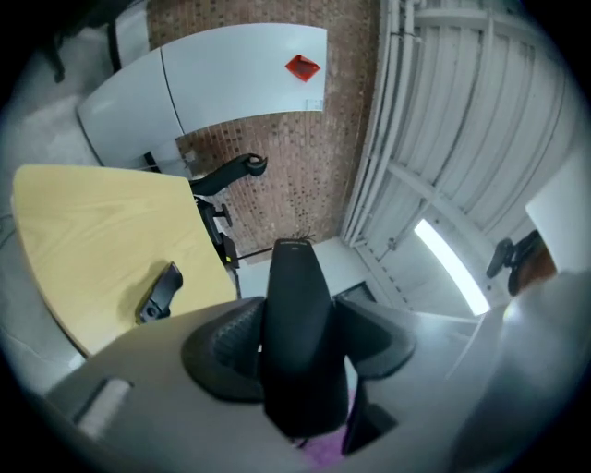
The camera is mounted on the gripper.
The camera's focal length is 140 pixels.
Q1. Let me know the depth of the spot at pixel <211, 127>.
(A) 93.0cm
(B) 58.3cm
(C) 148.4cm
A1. (A) 93.0cm

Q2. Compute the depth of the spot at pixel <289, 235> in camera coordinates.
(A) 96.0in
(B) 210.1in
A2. (A) 96.0in

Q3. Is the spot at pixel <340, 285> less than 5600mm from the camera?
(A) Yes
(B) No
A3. (A) Yes

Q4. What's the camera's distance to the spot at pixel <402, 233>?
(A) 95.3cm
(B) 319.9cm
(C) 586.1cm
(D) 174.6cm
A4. (D) 174.6cm

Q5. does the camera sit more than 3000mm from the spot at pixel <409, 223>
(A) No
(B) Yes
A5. (A) No

